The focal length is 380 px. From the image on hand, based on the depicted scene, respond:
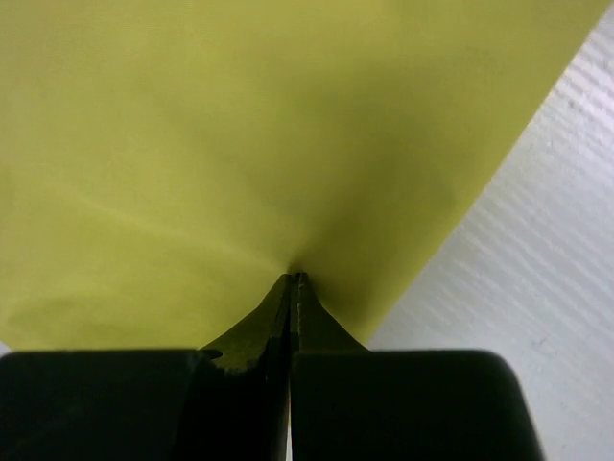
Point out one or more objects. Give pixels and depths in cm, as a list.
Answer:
- trousers (240, 125): 13.0 cm

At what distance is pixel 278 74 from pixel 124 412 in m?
0.113

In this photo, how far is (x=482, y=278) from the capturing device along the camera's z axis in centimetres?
12.7

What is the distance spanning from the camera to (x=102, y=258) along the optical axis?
0.531 ft

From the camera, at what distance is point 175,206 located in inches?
5.76

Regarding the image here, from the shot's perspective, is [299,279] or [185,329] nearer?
[299,279]

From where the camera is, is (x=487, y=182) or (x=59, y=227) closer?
(x=487, y=182)

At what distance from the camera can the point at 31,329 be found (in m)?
0.179

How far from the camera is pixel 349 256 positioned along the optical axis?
0.449 feet

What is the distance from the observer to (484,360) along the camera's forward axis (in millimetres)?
34

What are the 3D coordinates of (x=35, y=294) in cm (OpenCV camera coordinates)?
(-12.6, 2.8, 17.3)

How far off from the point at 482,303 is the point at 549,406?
0.042m

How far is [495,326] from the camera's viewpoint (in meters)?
0.129

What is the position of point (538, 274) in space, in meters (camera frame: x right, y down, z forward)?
(0.073, 0.013, 0.120)

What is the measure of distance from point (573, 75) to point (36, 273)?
218 mm

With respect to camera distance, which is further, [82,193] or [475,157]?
[82,193]

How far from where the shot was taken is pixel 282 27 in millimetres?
118

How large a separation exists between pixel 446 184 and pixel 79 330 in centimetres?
17.0
